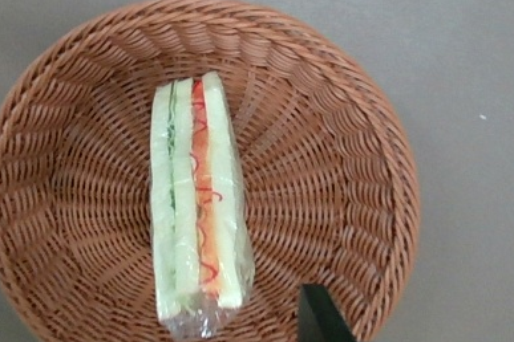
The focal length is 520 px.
Operator: How far does the hand need to go straight ahead to be even with the wicker basket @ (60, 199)? No need to be exact.
Robot: 225 millimetres
Operator: Lateral offset direction of the wicker basket relative to the TCP: left or right?
Robot: left
